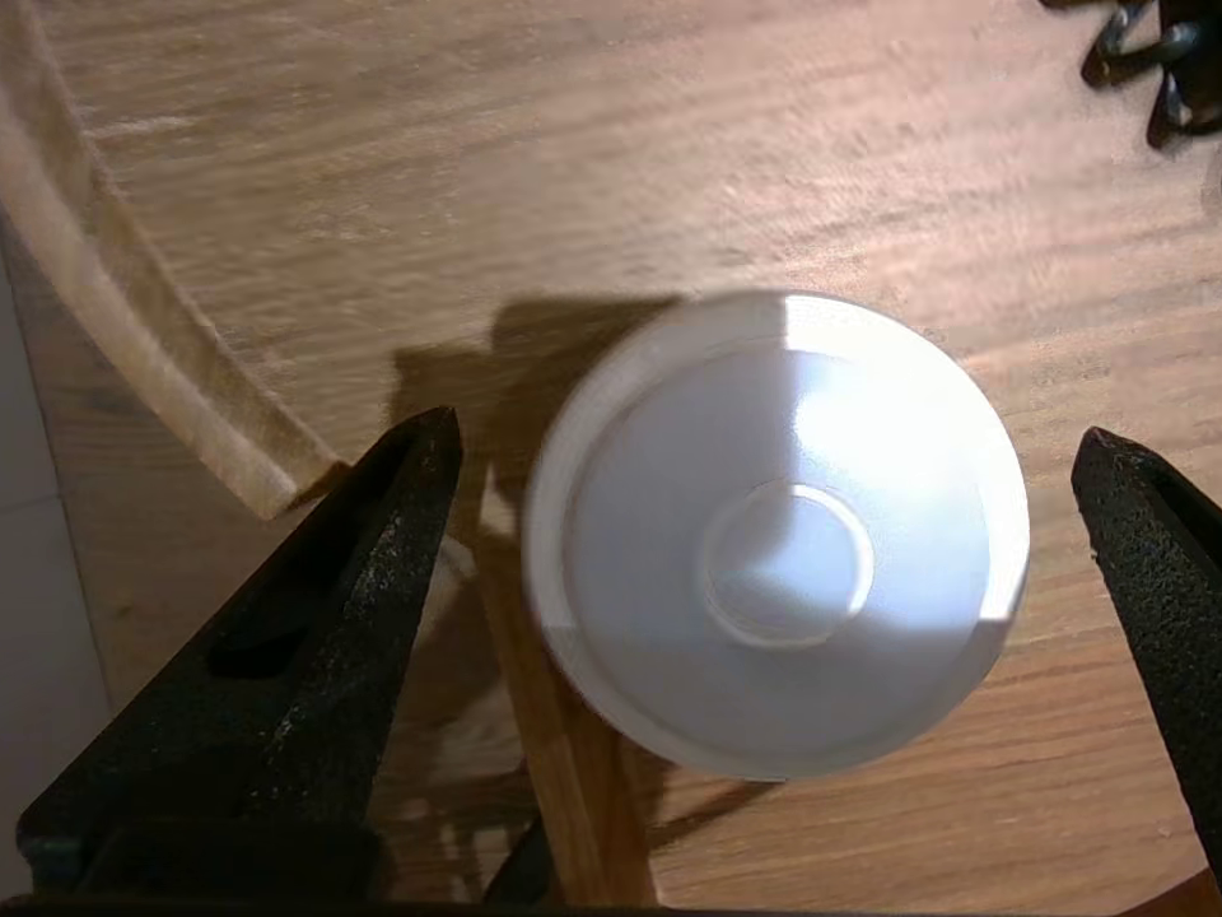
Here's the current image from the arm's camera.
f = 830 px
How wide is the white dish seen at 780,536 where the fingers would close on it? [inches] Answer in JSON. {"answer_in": 3.0}
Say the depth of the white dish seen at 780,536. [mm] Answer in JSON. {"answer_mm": 122}
